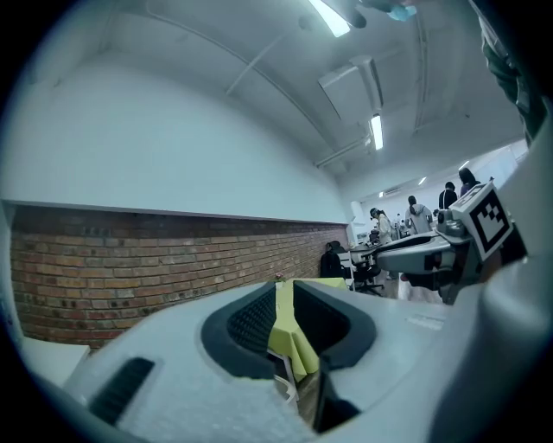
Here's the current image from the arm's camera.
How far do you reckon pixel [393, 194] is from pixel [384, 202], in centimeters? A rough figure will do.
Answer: Approx. 47 centimeters.
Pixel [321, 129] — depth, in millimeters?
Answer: Approx. 2217 millimeters.
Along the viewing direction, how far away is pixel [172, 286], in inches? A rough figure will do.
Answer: Approx. 25 inches.
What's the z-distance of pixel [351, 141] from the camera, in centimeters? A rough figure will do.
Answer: Approx. 263 centimeters.
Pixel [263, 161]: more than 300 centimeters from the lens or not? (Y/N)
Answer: N.
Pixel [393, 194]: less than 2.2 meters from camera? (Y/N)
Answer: N.
